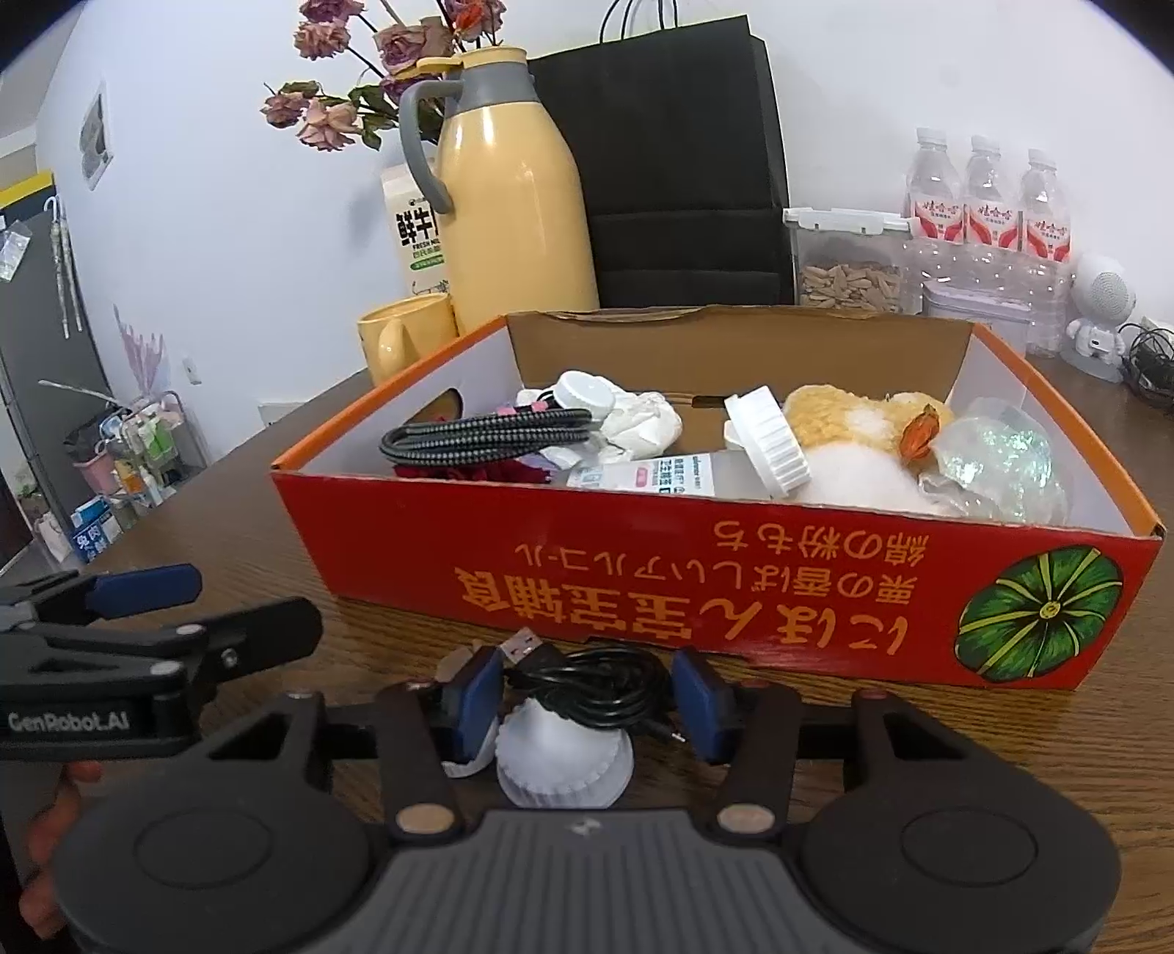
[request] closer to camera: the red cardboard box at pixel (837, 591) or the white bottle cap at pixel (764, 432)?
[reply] red cardboard box
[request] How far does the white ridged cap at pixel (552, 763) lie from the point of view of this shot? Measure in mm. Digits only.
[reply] 143
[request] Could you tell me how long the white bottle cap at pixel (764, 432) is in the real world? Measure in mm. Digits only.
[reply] 36
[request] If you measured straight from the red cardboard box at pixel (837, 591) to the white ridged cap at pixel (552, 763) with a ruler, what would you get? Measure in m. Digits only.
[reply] 0.094
